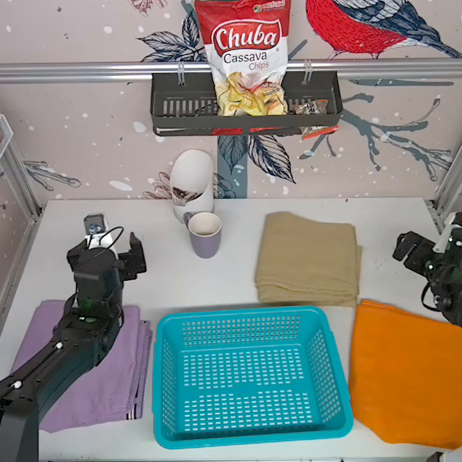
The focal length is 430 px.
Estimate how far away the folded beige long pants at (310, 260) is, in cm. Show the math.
Real size ≈ 25.6 cm
Opposite edges: (258, 255), (361, 266)
Size in the image = √((361 − 258)² + (266 − 255)²) = 104 px
Depth = focal length × real size / size in the image = 430 × 25.6 / 104 = 105.8 cm
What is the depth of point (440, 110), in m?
1.077
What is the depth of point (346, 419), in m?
0.754
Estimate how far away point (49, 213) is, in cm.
124.4
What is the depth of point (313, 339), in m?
0.898
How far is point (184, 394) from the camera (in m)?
0.886
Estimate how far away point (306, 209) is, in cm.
123.9
